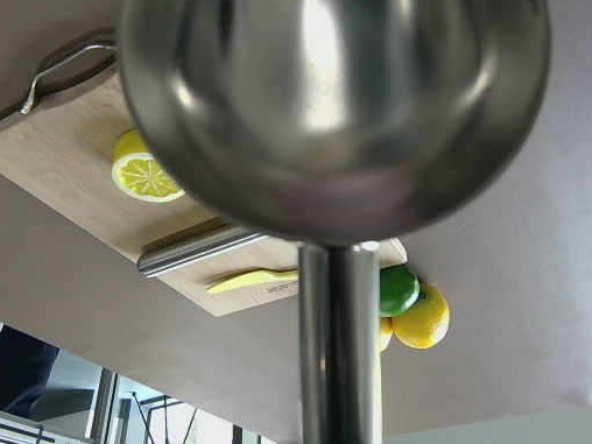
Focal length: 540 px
Under 57 centimeters from the camera, the spot at (35,54)? Write 1 for yes and 0 for no. 1
The spot at (584,8) to the spot at (171,87), how far in cm? The actual distance between the spot at (584,8) and the spot at (171,87) is close to 33.7 centimeters.
How far off is the spot at (511,206) from whoever took this picture in cm? Looking through the camera, the spot at (511,206) is about 50.7 centimeters away.
If I'm looking through this camera, how far away is the spot at (267,217) in cm? The distance from the camera to the spot at (267,217) comes out to 10.7 centimeters.
